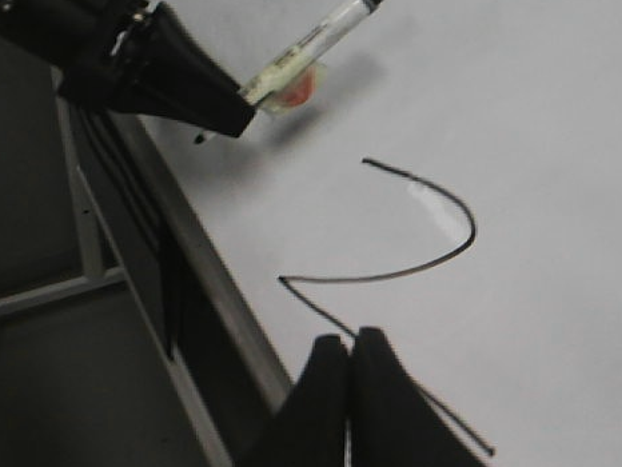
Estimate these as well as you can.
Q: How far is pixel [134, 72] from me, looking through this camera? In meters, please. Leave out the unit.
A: 0.330
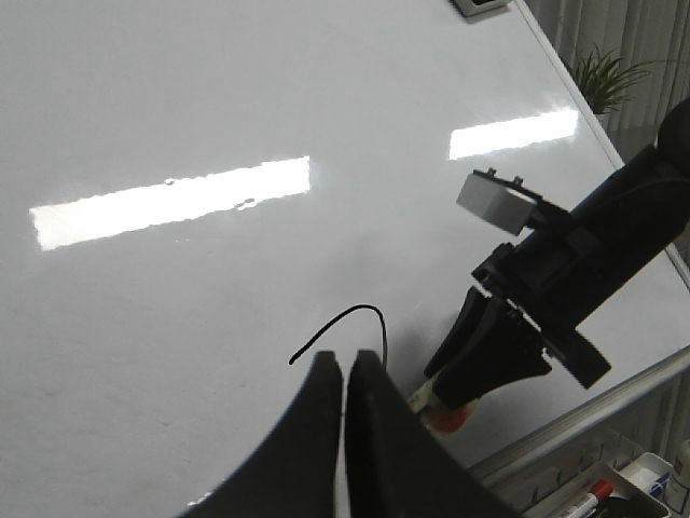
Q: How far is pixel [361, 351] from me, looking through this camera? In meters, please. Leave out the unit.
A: 0.413
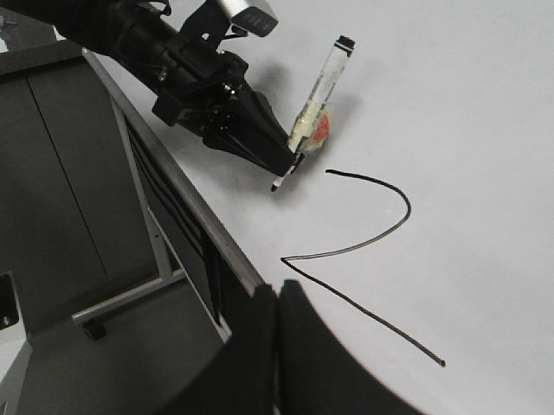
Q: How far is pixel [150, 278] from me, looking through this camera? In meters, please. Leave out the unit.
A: 1.443
